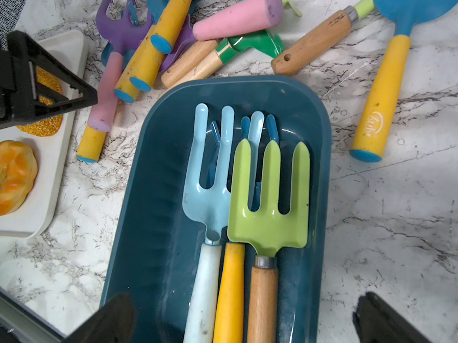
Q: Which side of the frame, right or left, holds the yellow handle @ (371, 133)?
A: right
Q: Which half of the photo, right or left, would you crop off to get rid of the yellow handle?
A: right
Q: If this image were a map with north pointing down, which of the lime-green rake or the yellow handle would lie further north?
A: the lime-green rake
